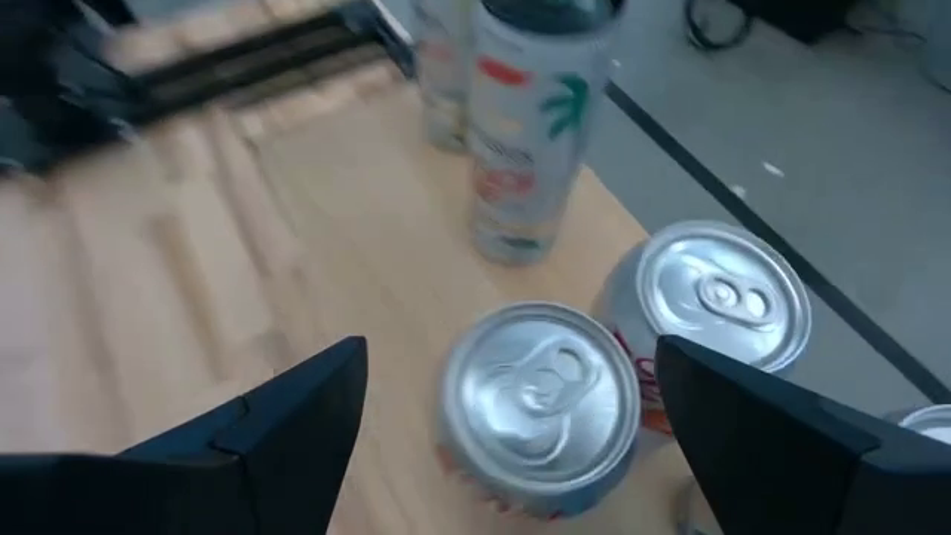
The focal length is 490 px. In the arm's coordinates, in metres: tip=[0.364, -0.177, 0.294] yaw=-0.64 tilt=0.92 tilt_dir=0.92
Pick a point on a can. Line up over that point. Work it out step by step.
Can: at (540, 410)
Spot straight below the gripper: (507, 398)
Error right in the image ≈ 0.009 m
Error up in the image ≈ -0.004 m
Image right, in the arm's axes = (cos(yaw), sin(yaw)) = (cos(-0.64), sin(-0.64)) = (0.802, -0.597)
Image up, in the arm's axes = (-sin(yaw), cos(yaw)) = (0.597, 0.802)
Move = error right × image right + error up × image up = 0.009 × (0.802, -0.597) + (-0.004) × (0.597, 0.802) = (0.005, -0.009) m
Target = tip + move = (0.364, -0.177) + (0.005, -0.009) = (0.369, -0.186) m
Distance to move = √(0.005² + (-0.009)²) = 0.010 m
Lined up before the move (within 0.02 m)? 0.010 < 0.02, so yes
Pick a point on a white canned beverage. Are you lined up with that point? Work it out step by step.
White canned beverage: at (540, 52)
Spot straight below the gripper: (507, 398)
Error right in the image ≈ 0.013 m
Error up in the image ≈ 0.110 m
Image right, in the arm's axes = (cos(yaw), sin(yaw)) = (cos(-0.64), sin(-0.64)) = (0.802, -0.597)
Image up, in the arm's axes = (-sin(yaw), cos(yaw)) = (0.597, 0.802)
Move = error right × image right + error up × image up = 0.013 × (0.802, -0.597) + 0.110 × (0.597, 0.802) = (0.076, 0.080) m
Target = tip + move = (0.364, -0.177) + (0.076, 0.080) = (0.440, -0.097) m
Distance to move = √(0.076² + 0.080²) = 0.110 m
Lined up (within 0.02 m)? 0.110 ≥ 0.02, so no
